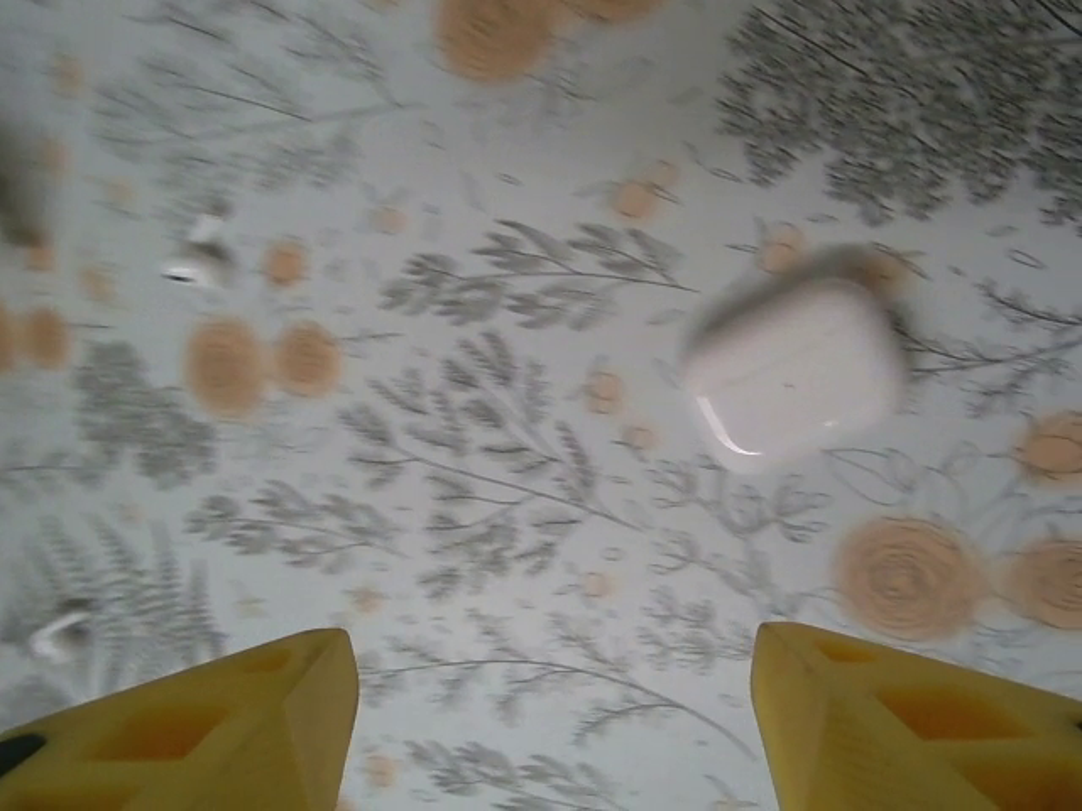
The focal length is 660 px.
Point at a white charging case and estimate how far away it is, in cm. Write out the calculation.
Location: (798, 372)
Edge pixels: (698, 416), (894, 331)
Size in the image = sqrt((894 - 698)^2 + (416 - 331)^2) = 214 px
Real size: about 5.7 cm
Depth = focal length * real size / size in the image = 660 * 5.7 / 214 = 17.6 cm
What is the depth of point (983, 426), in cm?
18.4
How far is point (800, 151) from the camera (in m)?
0.190
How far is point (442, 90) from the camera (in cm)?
22.4
